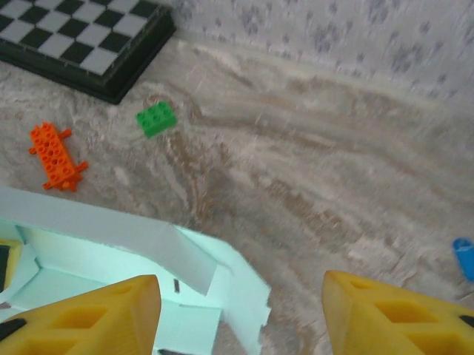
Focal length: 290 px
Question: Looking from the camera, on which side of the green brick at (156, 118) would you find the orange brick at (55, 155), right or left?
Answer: left

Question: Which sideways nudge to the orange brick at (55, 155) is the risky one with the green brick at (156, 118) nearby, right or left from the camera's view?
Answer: right

